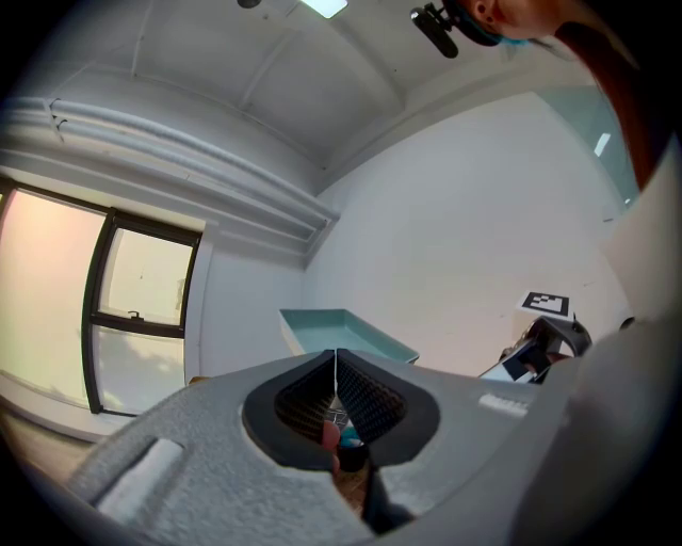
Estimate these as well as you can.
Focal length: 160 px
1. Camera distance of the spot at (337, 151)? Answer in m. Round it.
1.97
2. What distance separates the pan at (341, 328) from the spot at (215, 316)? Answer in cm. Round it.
122
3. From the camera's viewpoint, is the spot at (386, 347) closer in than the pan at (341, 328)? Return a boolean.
True
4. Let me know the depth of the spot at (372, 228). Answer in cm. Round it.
123
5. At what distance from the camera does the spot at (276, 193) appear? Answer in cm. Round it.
124
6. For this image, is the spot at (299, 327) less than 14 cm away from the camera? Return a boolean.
False
